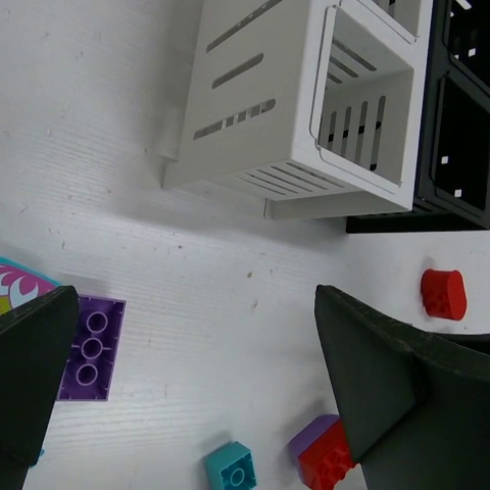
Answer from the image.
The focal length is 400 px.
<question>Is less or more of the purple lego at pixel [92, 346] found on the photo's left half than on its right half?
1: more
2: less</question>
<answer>1</answer>
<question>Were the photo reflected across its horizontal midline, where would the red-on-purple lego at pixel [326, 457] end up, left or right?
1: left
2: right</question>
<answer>2</answer>
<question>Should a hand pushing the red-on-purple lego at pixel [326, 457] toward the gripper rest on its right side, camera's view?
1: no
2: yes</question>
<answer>2</answer>
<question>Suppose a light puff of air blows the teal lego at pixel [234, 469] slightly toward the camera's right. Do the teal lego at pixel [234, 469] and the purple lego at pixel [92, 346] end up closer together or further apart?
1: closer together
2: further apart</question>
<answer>2</answer>
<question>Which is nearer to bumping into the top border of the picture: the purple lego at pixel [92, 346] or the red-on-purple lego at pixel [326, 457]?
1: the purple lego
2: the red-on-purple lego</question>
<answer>1</answer>
